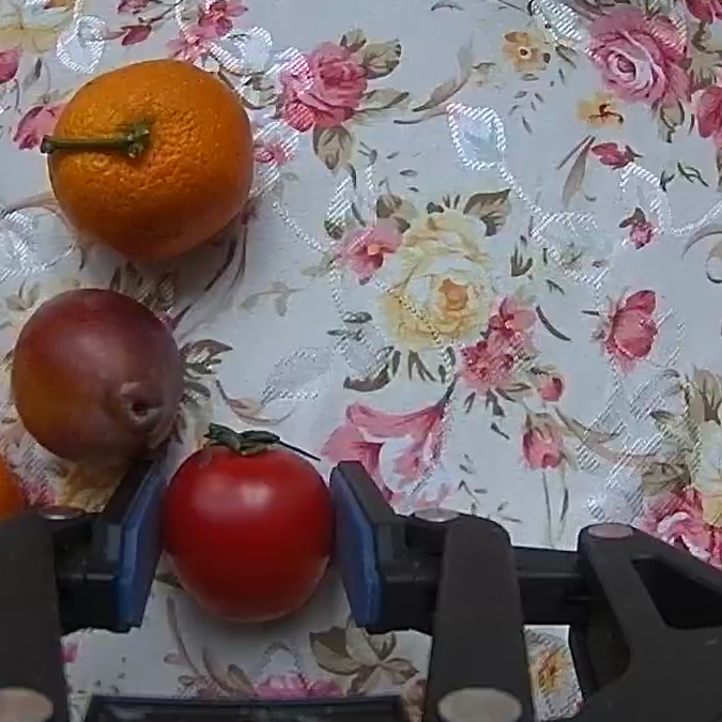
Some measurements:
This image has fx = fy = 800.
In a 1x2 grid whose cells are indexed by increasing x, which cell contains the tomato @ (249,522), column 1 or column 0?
column 0
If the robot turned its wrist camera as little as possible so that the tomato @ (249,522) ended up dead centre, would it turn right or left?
left
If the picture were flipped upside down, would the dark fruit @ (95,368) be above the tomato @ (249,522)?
no
